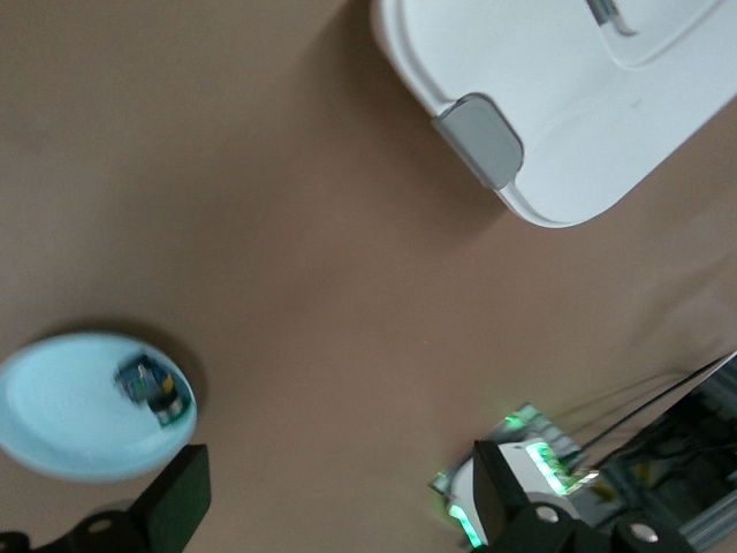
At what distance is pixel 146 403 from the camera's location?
48.1cm

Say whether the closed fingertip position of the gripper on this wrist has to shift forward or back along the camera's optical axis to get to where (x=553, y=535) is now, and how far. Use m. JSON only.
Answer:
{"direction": "back", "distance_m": 0.068}

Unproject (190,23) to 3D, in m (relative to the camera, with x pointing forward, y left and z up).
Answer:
(0.339, 0.139, 0.197)

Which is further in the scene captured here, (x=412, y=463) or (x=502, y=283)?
(x=412, y=463)

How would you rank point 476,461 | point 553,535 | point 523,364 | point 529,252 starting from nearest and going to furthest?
point 553,535 < point 476,461 < point 529,252 < point 523,364

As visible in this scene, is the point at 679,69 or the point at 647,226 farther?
the point at 647,226

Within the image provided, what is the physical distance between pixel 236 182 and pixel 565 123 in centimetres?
27.3

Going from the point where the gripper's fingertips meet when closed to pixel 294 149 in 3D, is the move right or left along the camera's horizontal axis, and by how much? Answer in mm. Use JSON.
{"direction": "left", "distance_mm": 60}

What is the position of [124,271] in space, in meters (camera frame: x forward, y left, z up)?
(0.414, 0.231, 0.010)

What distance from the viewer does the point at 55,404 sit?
45.6 centimetres

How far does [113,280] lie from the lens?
1.362ft

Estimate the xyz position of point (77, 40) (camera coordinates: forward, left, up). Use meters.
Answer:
(0.327, 0.217, 0.178)

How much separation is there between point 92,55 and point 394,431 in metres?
0.518

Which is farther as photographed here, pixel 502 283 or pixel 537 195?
pixel 502 283

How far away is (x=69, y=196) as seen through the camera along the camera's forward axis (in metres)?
0.373

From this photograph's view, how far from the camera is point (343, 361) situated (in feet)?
1.723

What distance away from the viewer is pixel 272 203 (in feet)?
1.373

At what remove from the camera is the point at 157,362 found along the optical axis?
1.467 feet

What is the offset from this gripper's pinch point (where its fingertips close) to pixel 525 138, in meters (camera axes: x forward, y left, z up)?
(0.123, -0.109, 0.154)

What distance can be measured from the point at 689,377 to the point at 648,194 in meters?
0.370

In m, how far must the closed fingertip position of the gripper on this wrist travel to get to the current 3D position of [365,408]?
0.416

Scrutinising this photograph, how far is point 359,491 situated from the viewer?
25.23 inches

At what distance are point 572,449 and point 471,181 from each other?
50.9 cm

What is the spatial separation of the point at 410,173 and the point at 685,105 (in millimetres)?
224

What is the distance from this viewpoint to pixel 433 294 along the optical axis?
513mm

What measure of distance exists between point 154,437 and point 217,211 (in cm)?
27.8

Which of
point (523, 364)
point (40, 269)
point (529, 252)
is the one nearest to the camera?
point (40, 269)
